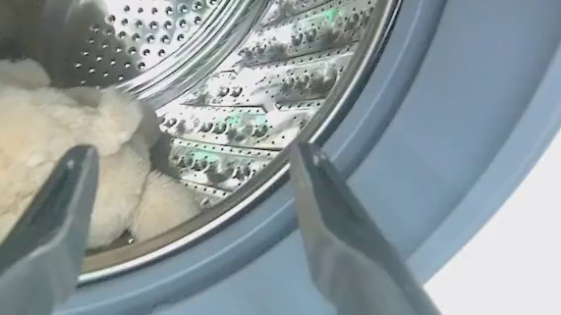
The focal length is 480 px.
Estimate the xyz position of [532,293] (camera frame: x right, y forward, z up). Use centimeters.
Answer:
(12.2, 25.7, -6.7)

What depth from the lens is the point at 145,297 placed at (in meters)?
0.241

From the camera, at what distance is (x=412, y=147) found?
0.728ft

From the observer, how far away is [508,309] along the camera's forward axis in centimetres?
26.0

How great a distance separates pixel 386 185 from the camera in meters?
0.231

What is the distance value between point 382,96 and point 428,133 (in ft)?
0.097

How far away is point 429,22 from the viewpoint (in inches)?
8.27

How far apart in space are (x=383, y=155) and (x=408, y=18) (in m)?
0.063

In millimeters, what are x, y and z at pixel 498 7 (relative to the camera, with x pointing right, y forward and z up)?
(77, 180, 54)

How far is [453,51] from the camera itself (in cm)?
20.2

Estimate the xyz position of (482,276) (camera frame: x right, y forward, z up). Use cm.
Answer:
(9.0, 23.4, -5.3)

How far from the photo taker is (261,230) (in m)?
0.259

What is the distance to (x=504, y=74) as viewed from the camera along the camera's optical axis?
18.4 cm

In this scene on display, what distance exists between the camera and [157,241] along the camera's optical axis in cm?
26.5
